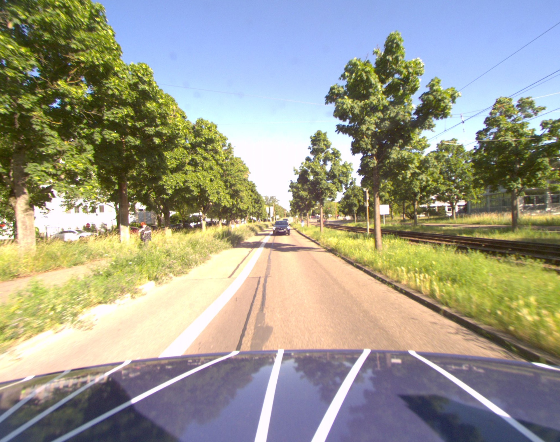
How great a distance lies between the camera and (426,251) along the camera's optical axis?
958cm

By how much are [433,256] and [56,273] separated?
12711 millimetres

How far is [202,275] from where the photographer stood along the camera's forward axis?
8.09 m

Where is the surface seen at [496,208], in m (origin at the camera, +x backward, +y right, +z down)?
(-43.75, 37.43, -2.14)

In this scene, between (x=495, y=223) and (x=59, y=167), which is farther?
(x=495, y=223)

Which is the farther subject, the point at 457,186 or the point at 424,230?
the point at 457,186

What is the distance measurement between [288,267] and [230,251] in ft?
19.9

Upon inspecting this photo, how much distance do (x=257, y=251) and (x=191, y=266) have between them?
19.0 ft

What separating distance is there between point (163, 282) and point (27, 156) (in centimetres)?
646

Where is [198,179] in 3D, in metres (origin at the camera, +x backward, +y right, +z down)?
(-18.26, -5.84, -2.94)

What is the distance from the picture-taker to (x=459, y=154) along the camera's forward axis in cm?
4049

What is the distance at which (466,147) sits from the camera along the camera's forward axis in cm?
4035

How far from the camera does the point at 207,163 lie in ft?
65.7

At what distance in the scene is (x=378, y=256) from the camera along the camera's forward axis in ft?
29.3

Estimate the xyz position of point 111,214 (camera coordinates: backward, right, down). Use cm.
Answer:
(-6404, -4220, -155)

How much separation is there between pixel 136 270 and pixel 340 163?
18.3 meters

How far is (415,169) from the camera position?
330 inches

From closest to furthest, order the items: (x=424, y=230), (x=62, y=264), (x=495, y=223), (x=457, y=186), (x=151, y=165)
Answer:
(x=62, y=264)
(x=151, y=165)
(x=424, y=230)
(x=495, y=223)
(x=457, y=186)

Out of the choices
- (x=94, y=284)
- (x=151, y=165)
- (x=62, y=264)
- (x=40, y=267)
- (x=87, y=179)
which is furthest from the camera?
(x=151, y=165)

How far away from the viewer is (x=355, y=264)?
856 centimetres

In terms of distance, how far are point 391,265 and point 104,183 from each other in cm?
1518

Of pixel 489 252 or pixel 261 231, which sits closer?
pixel 489 252

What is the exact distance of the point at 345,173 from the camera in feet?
72.8
